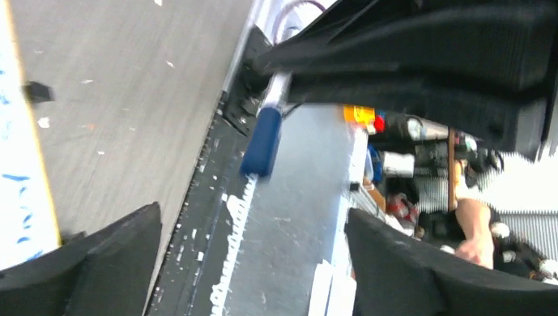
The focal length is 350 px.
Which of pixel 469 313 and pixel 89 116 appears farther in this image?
pixel 89 116

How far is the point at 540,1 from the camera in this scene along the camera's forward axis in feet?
0.365

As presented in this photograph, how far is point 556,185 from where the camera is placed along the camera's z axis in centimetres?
344.5

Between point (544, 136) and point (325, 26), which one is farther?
point (325, 26)

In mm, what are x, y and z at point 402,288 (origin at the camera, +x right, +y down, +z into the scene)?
(32, 34, 92)

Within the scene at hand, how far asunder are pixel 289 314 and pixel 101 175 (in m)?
0.447

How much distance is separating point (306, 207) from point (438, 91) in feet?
1.992

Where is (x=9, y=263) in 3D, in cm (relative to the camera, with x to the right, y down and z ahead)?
(-16.6, 6.5, 20.2)

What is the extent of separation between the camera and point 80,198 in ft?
1.128

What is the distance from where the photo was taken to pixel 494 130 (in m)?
0.135

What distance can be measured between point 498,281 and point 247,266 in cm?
51.9

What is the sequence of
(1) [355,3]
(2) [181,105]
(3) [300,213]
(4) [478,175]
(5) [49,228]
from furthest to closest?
(4) [478,175] > (3) [300,213] > (2) [181,105] > (5) [49,228] > (1) [355,3]

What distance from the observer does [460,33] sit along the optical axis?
12.5 cm

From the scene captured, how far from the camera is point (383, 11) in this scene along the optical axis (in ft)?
0.553

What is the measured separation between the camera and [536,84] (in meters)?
0.123

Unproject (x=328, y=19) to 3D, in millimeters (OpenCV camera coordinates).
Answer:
(25, -71, 185)

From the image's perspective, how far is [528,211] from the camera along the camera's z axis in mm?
3444

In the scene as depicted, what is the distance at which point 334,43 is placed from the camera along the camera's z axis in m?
0.167

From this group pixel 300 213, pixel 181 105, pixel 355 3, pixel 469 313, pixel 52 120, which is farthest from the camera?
pixel 300 213

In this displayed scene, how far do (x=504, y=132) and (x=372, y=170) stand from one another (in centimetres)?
345.7

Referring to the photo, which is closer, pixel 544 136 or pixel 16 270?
pixel 16 270

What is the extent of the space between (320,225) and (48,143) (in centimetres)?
58.4

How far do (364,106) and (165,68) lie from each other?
35.5 cm
